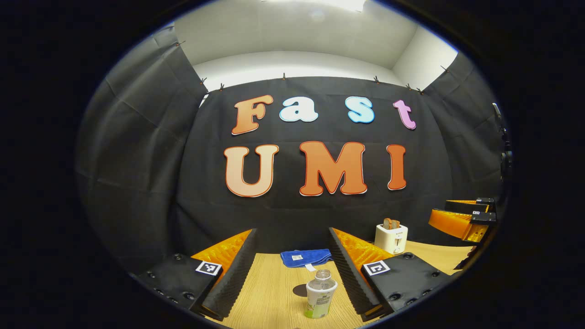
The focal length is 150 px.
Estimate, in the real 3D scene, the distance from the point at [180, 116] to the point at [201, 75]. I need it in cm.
About 88.0cm

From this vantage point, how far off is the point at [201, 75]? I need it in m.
About 1.030m

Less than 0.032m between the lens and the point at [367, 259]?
No

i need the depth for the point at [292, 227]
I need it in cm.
About 61.3cm

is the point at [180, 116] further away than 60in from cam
No

